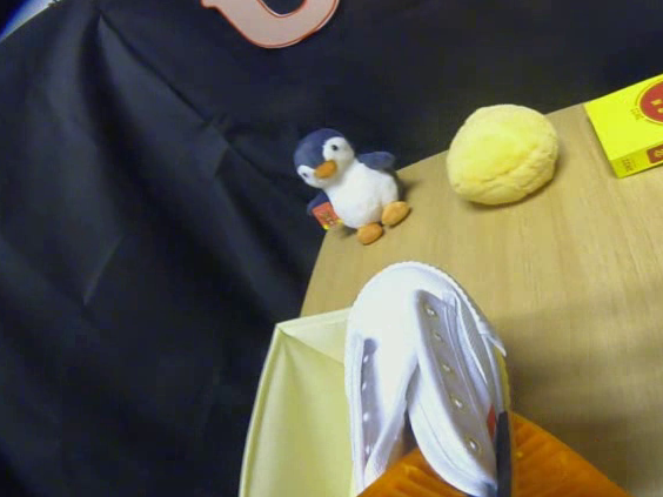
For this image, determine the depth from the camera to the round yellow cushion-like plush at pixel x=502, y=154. About 17.2 in
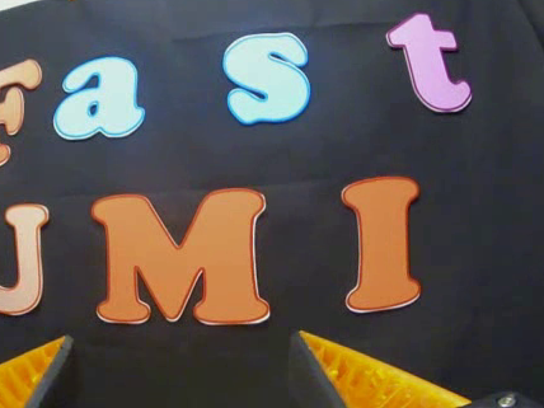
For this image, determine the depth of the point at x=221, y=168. About 33.8 in
